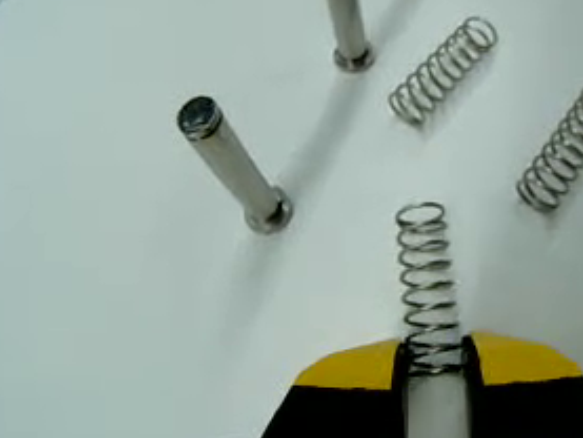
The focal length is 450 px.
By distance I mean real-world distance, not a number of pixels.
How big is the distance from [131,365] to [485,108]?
6.50 inches

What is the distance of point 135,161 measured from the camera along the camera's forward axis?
0.189 metres

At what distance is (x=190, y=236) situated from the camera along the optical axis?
166 mm

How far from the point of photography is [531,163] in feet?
0.450

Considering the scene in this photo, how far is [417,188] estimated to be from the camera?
0.485ft

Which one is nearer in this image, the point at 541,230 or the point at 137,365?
the point at 541,230

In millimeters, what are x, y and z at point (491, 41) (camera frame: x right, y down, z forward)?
(82, -74, 161)

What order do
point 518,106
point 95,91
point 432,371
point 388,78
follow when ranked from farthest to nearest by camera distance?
1. point 95,91
2. point 388,78
3. point 518,106
4. point 432,371

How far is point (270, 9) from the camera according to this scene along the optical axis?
0.205m

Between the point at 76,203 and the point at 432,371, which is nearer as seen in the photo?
the point at 432,371

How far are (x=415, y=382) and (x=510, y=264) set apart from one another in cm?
4.8

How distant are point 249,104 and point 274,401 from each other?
116mm

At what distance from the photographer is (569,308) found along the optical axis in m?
0.117

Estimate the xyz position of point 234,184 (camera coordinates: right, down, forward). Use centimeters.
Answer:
(-1.7, -1.0, 13.0)

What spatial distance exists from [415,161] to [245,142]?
6.8 centimetres

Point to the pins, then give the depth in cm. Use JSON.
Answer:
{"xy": [344, 1], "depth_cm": 14.3}

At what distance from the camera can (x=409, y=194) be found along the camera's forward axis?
14.8cm

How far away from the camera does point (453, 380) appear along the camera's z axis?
12.2 centimetres
